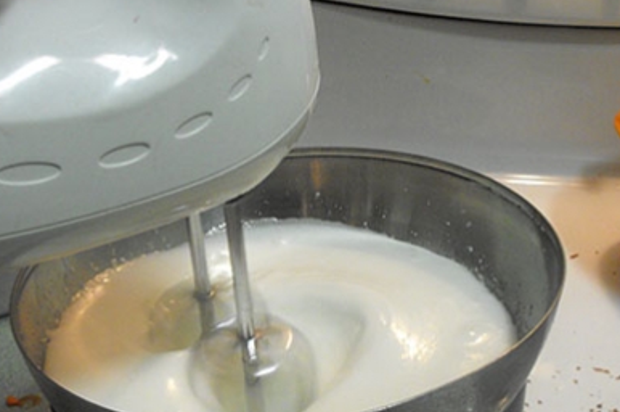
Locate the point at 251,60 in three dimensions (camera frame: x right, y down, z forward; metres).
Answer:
(-0.02, -0.04, 0.25)

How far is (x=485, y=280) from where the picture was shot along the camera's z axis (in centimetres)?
45

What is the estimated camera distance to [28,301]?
1.18 ft

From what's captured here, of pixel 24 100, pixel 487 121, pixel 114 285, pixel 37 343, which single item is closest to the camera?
pixel 24 100

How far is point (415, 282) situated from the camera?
1.49ft

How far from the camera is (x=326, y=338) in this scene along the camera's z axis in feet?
1.36

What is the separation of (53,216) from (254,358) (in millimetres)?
171

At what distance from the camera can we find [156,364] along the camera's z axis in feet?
1.26

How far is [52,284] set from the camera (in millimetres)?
397

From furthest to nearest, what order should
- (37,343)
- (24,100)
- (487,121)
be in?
(487,121) > (37,343) > (24,100)

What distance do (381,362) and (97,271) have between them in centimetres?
17

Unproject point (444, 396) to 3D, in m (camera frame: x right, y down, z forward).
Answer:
(0.04, 0.06, 0.27)

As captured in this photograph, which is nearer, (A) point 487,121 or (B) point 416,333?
(B) point 416,333

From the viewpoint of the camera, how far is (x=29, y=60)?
0.75 feet

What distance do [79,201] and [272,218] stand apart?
0.91 ft

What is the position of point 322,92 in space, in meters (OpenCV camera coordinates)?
(0.01, -0.09, 0.64)

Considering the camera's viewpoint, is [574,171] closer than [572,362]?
No

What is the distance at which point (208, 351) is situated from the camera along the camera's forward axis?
1.28 feet

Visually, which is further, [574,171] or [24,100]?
[574,171]

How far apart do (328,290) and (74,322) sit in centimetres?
13

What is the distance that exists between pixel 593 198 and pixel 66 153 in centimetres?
47

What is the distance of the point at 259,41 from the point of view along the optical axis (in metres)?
0.25

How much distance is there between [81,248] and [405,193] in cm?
25
